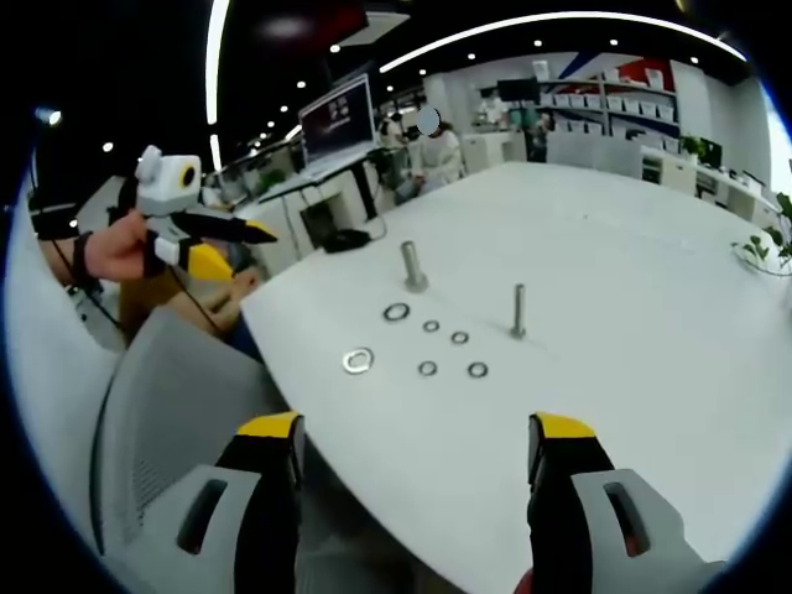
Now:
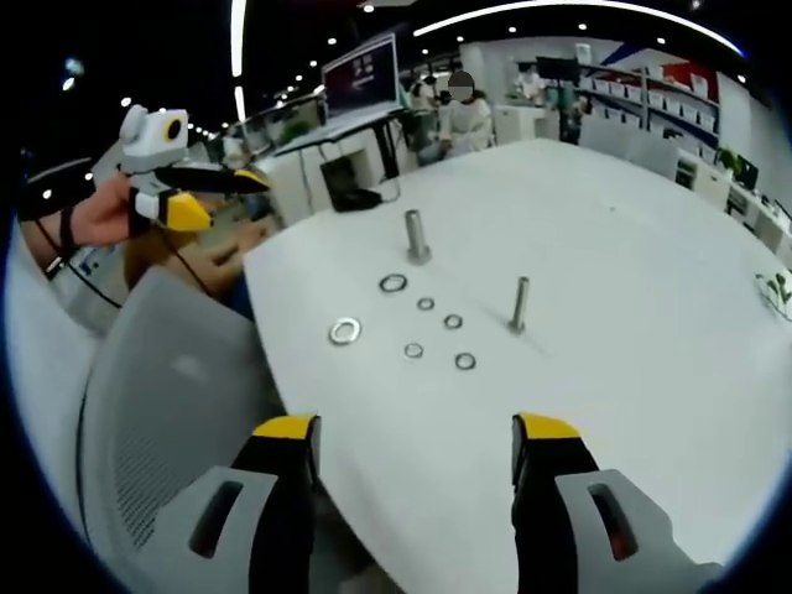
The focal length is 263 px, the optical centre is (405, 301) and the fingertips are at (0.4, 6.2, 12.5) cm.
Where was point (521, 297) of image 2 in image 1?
[519, 304]
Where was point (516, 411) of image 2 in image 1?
[533, 412]
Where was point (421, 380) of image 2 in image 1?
[437, 395]
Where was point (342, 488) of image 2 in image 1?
[376, 498]
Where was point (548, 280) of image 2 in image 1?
[543, 287]
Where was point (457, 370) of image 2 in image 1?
[471, 379]
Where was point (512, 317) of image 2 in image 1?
[514, 324]
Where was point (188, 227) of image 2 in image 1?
[206, 275]
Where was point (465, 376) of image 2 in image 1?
[479, 384]
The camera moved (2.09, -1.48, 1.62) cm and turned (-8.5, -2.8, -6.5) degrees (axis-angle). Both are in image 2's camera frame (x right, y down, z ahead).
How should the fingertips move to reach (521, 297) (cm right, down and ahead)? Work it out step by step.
In image 1: (519, 304)
Lens distortion: small
Without the rotation = (519, 304) rotated by (8.5, 2.8, 6.5) degrees = (536, 279)
Shift in y = 279 - 297 = -18 px
Pixels from centre = 279 - 301 = -22 px
Depth = (focal length * move down - pixels from centre * move ahead) / shift = (263 * (-1.48) - (-22) * 1.62) / (-18) = (-389.24 - (-35.64)) / (-18) = -353.6 / (-18) = 19.6 cm
Right of the camera ≈ 9.3 cm
Down from the camera ≈ -0.3 cm
Offset = (right, down, depth) - fingertips = (9.3, -0.3, 19.6) - (0.4, 6.2, 12.5) = (8.9, -6.5, 7.1) cm
Between the fingers? no
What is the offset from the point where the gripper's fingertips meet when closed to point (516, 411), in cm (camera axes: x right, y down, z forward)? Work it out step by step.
In image 1: (533, 412)
Lens distortion: too large to triangulate
Depth by eye ≈ 17.6 cm
Right of the camera ≈ 8.5 cm
Down from the camera ≈ 8.4 cm
Offset = (right, down, depth) - fingertips = (8.5, 8.4, 17.6) - (0.4, 6.2, 12.5) = (8.1, 2.2, 5.1) cm
Between the fingers? no
